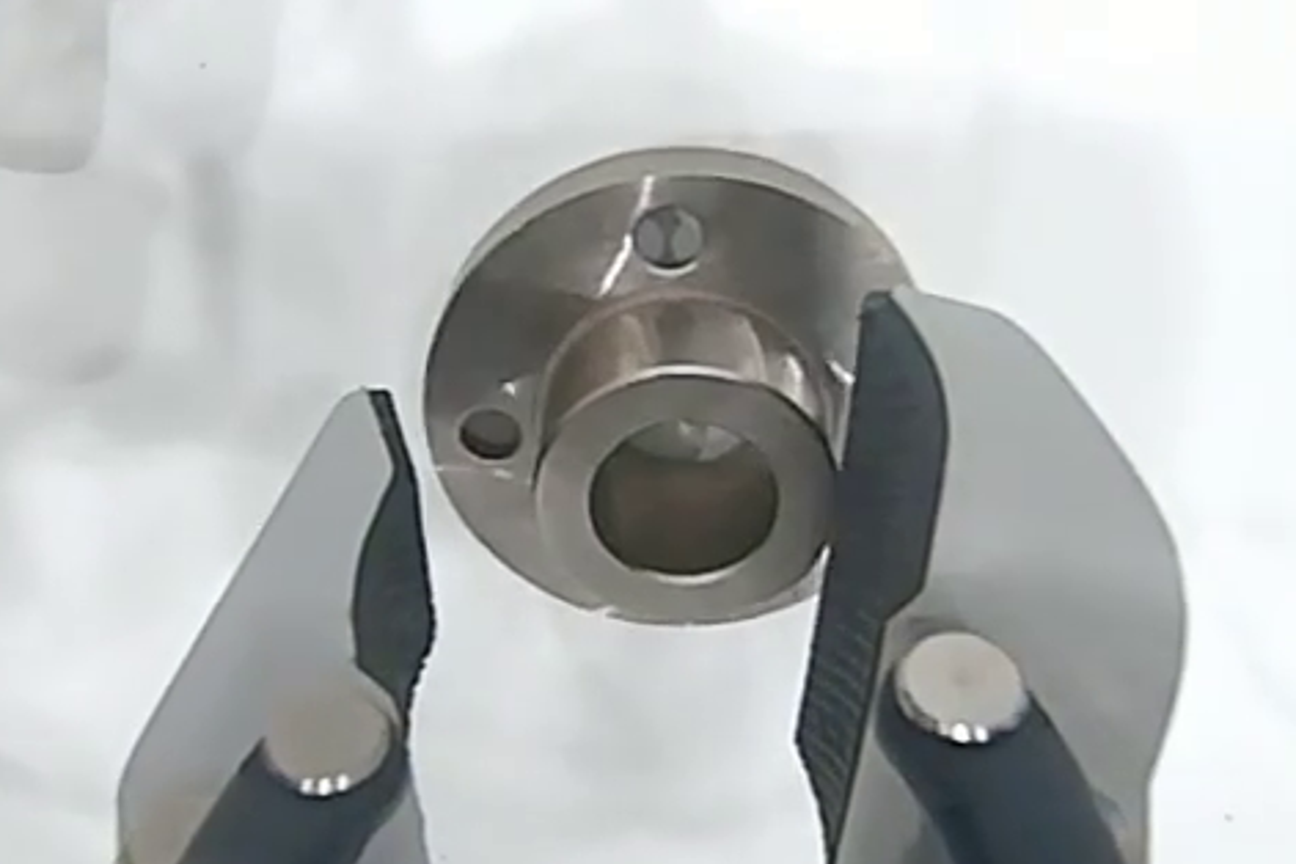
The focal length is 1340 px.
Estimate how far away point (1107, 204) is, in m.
0.143
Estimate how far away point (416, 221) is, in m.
0.144
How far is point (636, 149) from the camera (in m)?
0.140
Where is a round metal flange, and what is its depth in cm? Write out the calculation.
Pixel: (634, 394)
Endpoints: (581, 606), (717, 153)
Apparent span = sqrt((717 - 581)^2 + (606 - 153)^2) = 473 px
Physical span ≈ 4.5 cm
Depth = focal length * physical span / apparent span = 1340 * 4.5 / 473 = 12.7 cm
